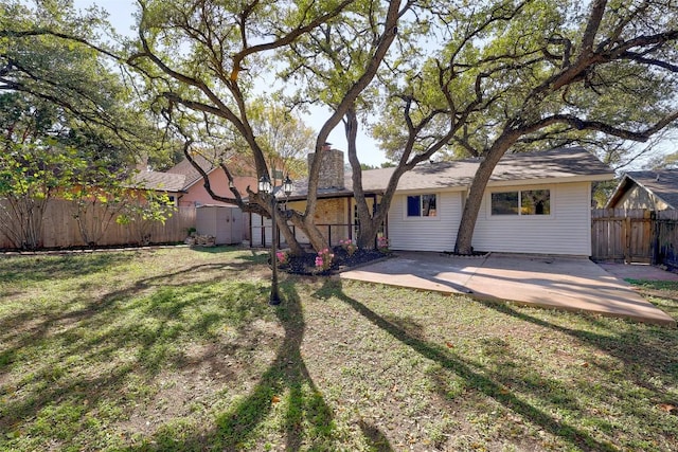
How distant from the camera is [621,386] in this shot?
101 inches

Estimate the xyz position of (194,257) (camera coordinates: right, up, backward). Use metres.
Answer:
(-5.01, -1.10, -10.31)

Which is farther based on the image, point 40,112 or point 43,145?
point 40,112

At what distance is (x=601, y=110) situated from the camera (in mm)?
13328

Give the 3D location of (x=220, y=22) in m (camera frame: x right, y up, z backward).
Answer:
(-3.04, 5.23, -7.65)

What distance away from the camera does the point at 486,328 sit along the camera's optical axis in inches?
151

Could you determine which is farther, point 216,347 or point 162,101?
point 162,101

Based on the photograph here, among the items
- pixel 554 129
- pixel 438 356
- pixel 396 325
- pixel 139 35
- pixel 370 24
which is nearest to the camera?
pixel 438 356

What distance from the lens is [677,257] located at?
726cm

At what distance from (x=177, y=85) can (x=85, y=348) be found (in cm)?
866

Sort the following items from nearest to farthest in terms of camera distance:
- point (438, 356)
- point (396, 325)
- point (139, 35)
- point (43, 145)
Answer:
point (438, 356)
point (396, 325)
point (43, 145)
point (139, 35)

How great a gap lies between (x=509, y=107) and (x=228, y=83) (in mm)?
11580

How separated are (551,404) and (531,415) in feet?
0.84

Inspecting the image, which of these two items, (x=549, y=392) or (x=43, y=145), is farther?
(x=43, y=145)

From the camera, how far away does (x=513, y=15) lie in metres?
7.97

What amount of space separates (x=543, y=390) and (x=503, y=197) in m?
8.31

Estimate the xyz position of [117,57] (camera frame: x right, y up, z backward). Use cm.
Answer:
(-580, 440, -778)

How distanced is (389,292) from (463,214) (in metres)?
5.15

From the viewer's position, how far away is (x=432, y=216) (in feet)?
34.6

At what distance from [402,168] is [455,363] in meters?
7.70

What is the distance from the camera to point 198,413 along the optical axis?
2.35 metres

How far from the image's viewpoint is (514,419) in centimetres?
219

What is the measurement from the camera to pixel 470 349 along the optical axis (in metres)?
3.29
